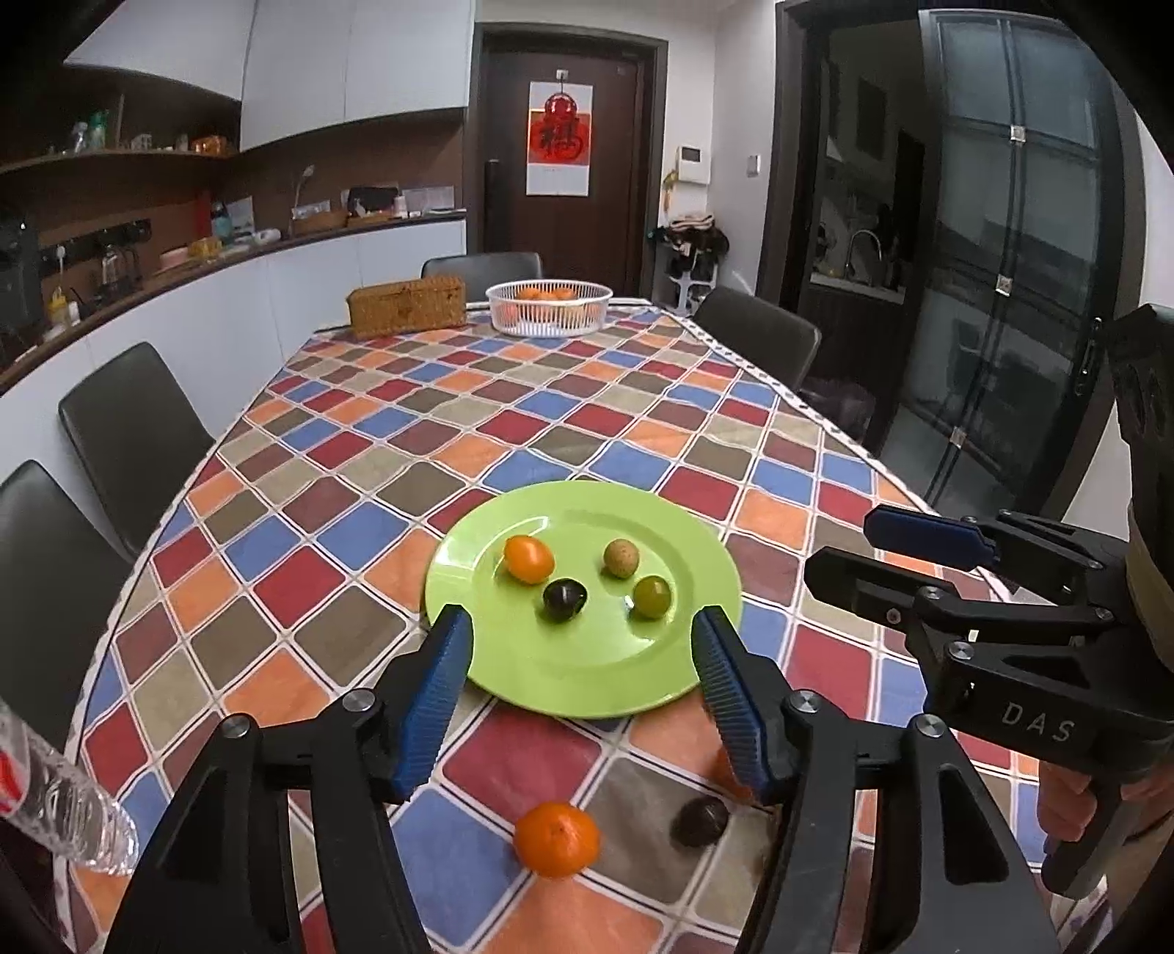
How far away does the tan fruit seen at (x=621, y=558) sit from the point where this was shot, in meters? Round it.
0.32 meters
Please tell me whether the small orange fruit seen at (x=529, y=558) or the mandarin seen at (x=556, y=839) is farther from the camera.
the small orange fruit
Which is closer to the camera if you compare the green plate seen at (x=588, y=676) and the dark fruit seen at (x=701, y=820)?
the dark fruit
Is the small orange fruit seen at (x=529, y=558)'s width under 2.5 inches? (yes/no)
yes
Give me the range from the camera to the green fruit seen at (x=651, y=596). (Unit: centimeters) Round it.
29 centimeters
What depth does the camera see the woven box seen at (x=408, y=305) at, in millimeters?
823 millimeters
